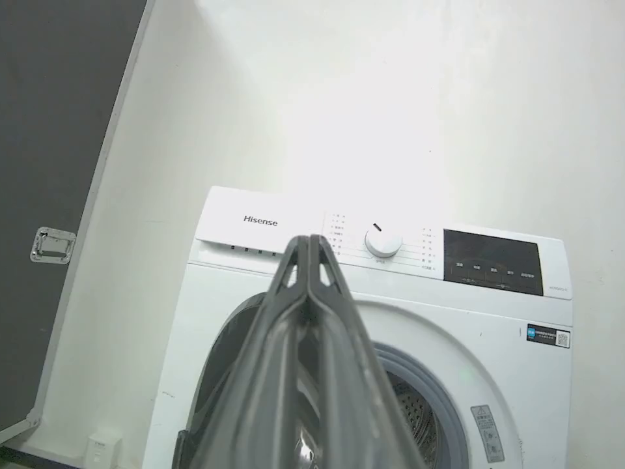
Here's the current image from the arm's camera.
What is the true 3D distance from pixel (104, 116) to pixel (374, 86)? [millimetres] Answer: 909
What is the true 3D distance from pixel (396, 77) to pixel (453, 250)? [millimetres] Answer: 820
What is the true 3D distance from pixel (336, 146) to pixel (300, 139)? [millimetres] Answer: 125
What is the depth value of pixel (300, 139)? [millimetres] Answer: 1066
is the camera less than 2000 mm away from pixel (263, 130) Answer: Yes.
